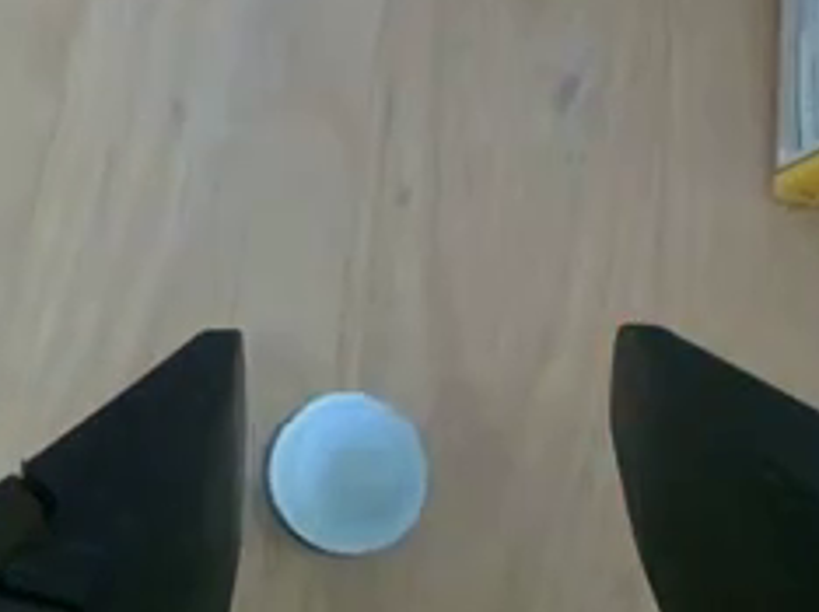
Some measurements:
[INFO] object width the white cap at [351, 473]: 18 millimetres.
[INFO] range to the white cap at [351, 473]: 124 millimetres.
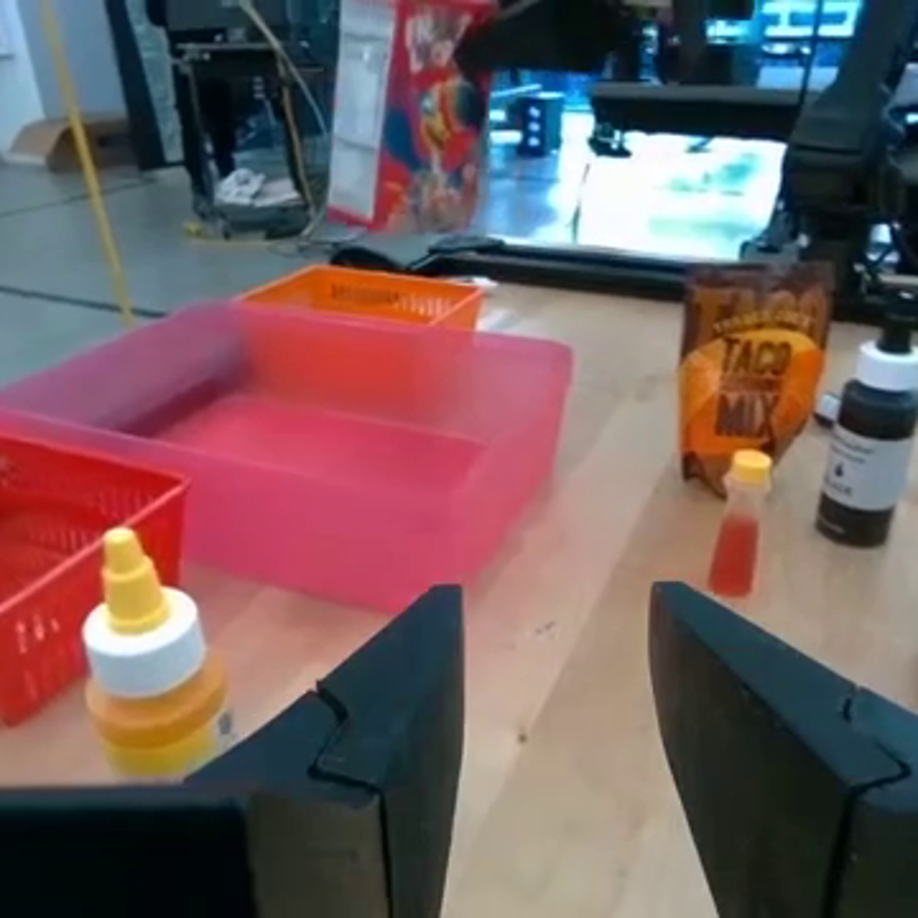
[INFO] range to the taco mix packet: 409 millimetres.
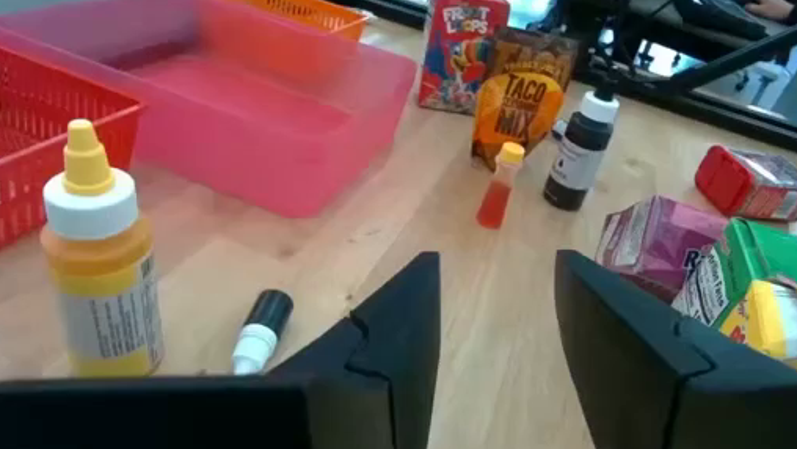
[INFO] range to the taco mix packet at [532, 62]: 416 millimetres.
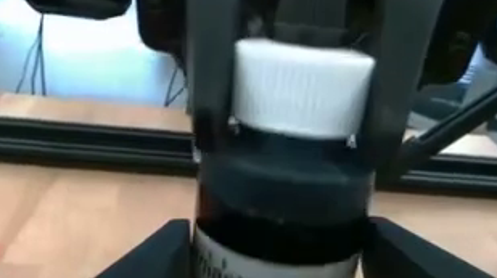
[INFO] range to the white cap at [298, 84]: 90 millimetres.
